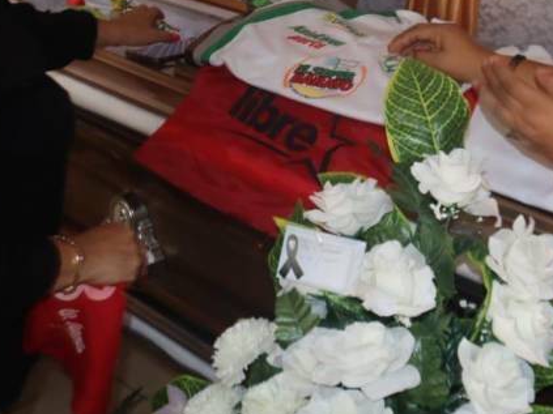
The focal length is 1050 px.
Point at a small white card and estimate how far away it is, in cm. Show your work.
Location: (320, 260)
Opposite edges: (280, 252), (360, 269)
Apparent size = √((360 - 280)² + (269 - 252)²) = 82 px
Physical size ≈ 8.5 cm
Depth = focal length × physical size / apparent size = 1050 × 8.5 / 82 = 108.8 cm
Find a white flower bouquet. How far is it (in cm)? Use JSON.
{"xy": [394, 336], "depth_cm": 103.3}
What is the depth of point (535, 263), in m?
1.034
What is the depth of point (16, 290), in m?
1.230
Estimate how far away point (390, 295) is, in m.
1.019
